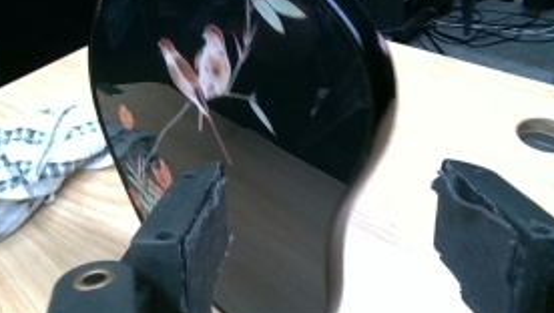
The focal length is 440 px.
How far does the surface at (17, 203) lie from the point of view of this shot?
14.0 in

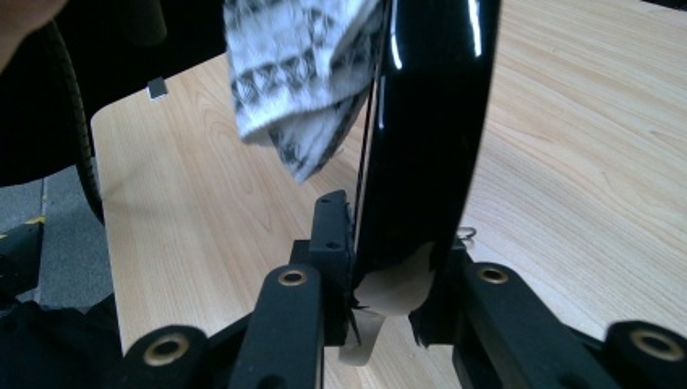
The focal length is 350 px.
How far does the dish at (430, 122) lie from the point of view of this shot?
2.0 in

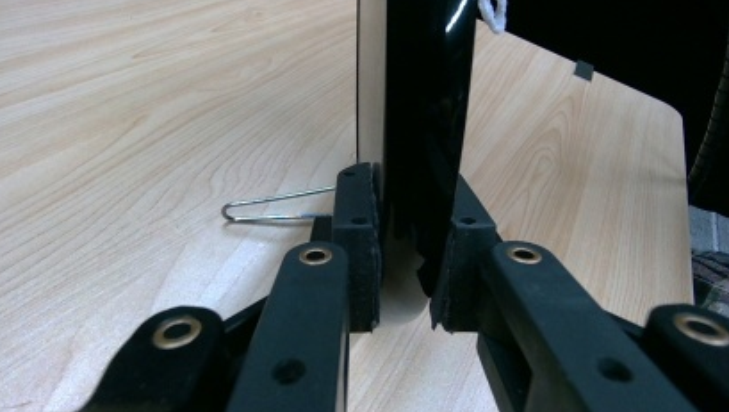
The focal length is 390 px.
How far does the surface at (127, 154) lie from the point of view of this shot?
8.9 in

